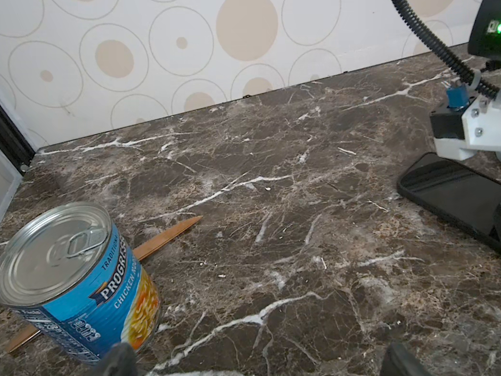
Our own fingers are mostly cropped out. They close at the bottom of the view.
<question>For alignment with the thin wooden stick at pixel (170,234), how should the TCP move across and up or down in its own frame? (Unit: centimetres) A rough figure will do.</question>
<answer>Left 10 cm / down 13 cm</answer>
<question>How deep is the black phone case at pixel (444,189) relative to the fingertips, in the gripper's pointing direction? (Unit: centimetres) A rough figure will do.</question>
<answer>25 cm</answer>
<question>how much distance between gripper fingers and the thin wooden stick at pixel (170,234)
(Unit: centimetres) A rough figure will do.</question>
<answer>30 cm</answer>
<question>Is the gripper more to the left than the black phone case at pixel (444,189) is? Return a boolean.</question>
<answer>True</answer>
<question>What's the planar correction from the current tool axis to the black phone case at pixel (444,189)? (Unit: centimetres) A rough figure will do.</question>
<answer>Right 21 cm / down 8 cm</answer>
